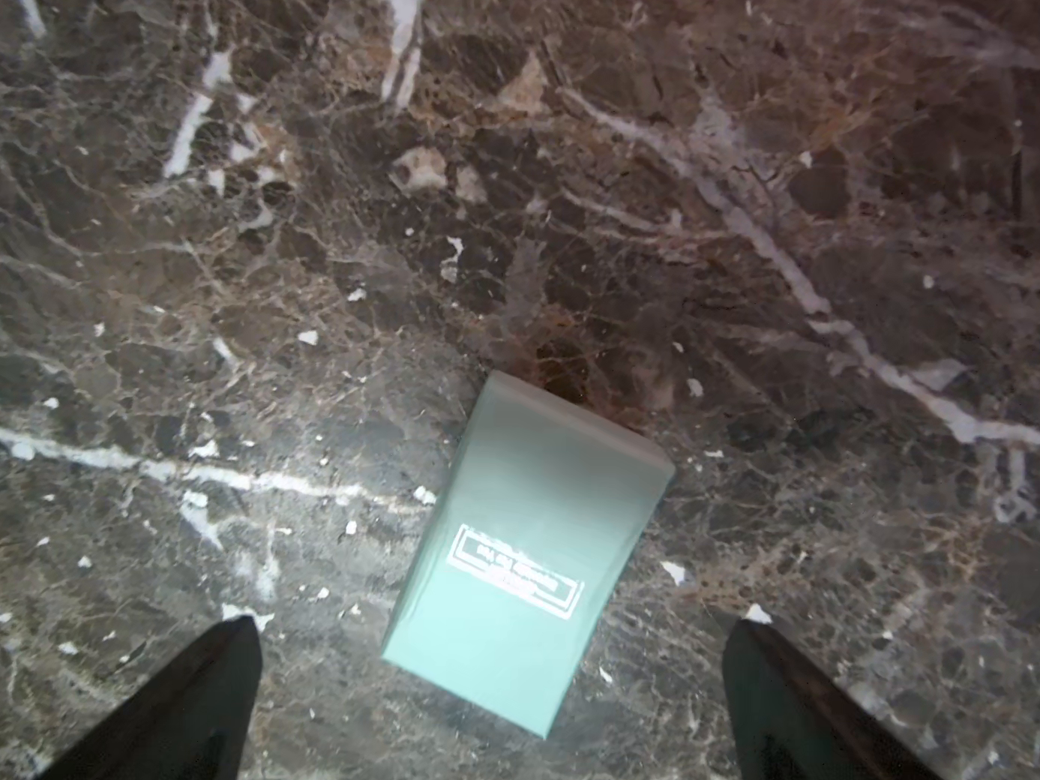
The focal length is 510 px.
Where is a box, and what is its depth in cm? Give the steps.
Location: (557, 481)
Edges: (434, 511), (609, 595)
Apparent span = sqrt((609 - 434)^2 + (595 - 511)^2) = 194 px
Actual span: about 5.0 cm
Depth = focal length * actual span / apparent span = 510 * 5.0 / 194 = 13.1 cm
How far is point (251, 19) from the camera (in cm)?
14.5
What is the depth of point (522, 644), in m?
0.136
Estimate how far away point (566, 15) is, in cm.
13.7
